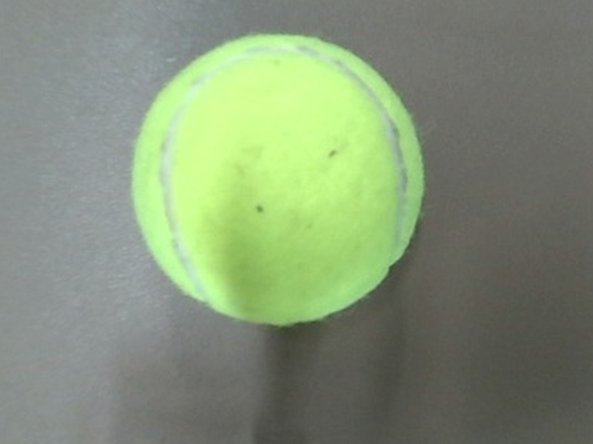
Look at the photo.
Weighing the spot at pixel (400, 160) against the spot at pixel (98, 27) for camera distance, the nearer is the spot at pixel (400, 160).
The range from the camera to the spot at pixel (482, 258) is 184 millimetres.
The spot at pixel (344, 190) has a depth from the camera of 133 millimetres.
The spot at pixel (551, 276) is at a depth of 184 millimetres.
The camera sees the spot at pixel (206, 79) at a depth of 136 millimetres.
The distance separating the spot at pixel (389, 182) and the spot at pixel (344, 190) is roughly 12 millimetres.
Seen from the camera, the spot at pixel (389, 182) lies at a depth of 139 millimetres.
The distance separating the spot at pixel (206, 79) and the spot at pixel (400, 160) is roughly 44 millimetres.
